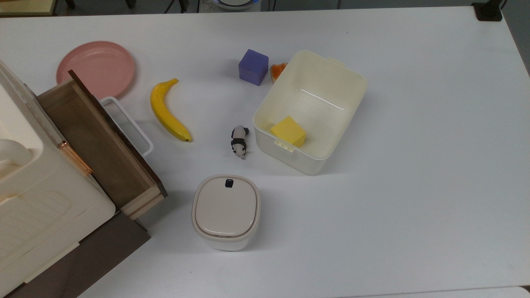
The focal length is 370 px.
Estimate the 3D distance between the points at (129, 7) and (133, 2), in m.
0.011
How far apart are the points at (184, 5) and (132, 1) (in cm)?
9.2
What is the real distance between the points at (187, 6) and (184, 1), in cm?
1.2
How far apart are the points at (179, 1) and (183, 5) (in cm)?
1.0
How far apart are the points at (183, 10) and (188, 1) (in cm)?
1.6
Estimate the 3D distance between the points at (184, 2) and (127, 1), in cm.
9.5
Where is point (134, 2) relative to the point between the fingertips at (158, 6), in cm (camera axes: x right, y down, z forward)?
-4.2, -0.8, 0.5
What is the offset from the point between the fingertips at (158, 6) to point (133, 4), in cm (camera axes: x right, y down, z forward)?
-4.3, -0.4, 0.2
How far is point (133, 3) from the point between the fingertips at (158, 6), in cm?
4.3
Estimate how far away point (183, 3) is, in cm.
59.4
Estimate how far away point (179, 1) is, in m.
0.589
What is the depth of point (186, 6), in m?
0.600
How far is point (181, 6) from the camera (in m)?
0.597
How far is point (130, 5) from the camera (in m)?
0.612
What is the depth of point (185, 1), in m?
0.590
